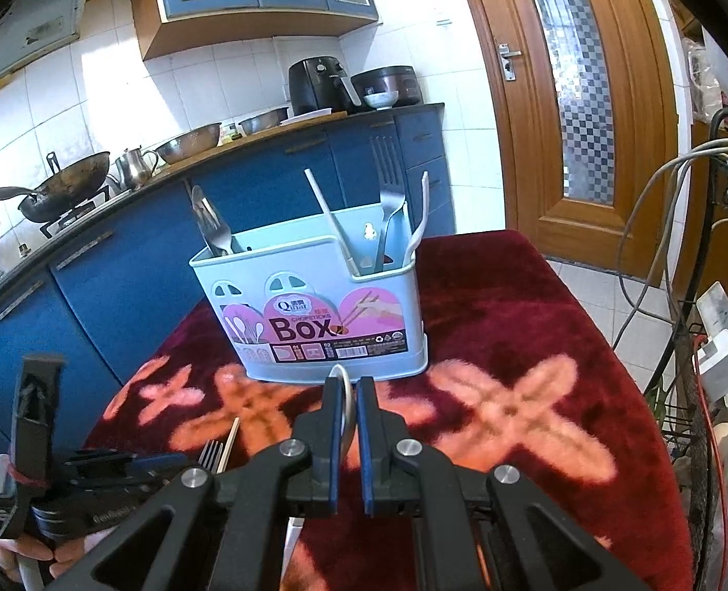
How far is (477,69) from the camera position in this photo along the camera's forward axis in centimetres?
111.8

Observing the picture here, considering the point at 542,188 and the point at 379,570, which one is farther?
the point at 542,188

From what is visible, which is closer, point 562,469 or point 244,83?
point 562,469

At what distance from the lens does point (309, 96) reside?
1.076m

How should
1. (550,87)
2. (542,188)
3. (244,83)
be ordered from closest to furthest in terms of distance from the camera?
(550,87) → (244,83) → (542,188)

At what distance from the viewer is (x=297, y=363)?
0.942 ft

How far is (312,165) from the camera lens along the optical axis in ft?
2.939

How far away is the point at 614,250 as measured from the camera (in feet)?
3.705

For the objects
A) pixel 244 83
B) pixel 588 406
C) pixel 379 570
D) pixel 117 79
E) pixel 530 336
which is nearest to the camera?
pixel 379 570

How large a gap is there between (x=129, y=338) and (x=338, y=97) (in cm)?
111.9

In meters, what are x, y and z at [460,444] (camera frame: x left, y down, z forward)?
(-0.070, 0.105, 0.201)

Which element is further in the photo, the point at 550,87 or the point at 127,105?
the point at 550,87

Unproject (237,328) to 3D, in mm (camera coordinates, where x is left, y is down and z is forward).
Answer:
(117, 30, 277)

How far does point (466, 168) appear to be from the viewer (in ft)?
4.825

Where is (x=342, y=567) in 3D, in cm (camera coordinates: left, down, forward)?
(1.0, 16.2, 13.7)

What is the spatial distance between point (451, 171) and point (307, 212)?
3.163ft

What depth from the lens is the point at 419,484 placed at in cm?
6.3

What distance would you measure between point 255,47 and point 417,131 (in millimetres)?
863

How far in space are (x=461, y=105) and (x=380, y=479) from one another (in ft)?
5.313

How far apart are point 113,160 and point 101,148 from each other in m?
0.074

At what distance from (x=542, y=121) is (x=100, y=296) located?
1658mm

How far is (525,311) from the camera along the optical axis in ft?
1.039

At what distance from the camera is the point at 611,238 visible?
1.117 metres
